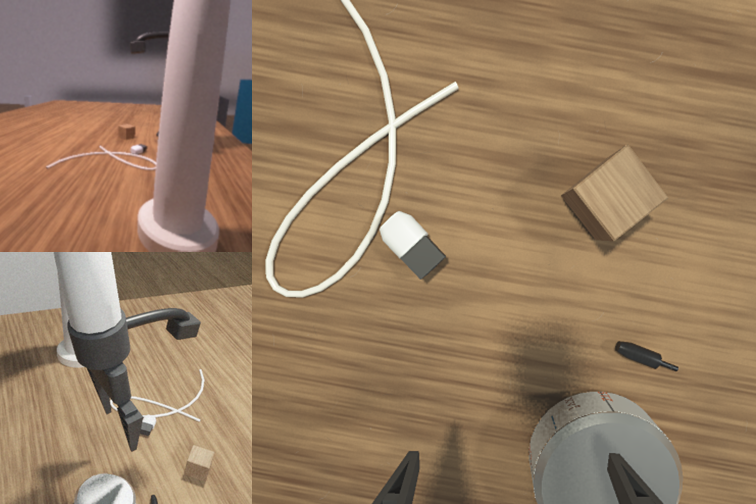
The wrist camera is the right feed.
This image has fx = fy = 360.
1. What's the approach-axis offset to the plug near <642, 355> from the fingertips? Spell it out.
Eight centimetres
2. Would moving the gripper 2 centimetres in its pointing direction leave it still before the can near <581, 463>?
Yes
3. How far is the block near <614, 195> from my fingertips? Spell it out.
Thirteen centimetres
4. Would you say the plug near <642, 355> is left or right of the gripper?
Right
5. Tell me if the can near <581, 463> is further right than the fingers.
Yes
